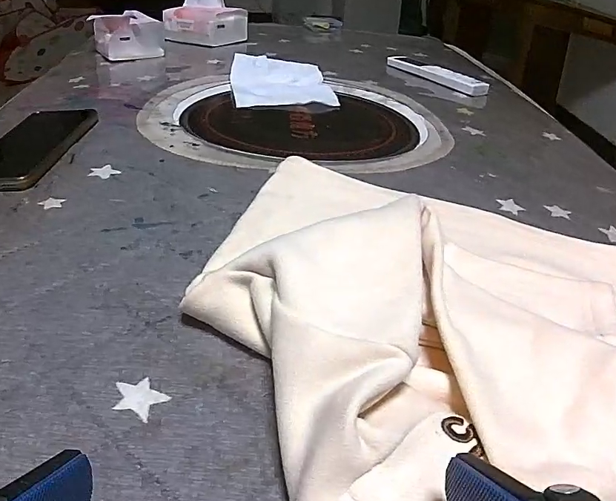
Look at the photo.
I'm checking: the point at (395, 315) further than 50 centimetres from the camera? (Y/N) N
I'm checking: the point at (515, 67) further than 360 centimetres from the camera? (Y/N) N
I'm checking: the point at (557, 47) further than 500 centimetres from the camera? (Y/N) N
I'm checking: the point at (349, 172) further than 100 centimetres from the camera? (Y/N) N
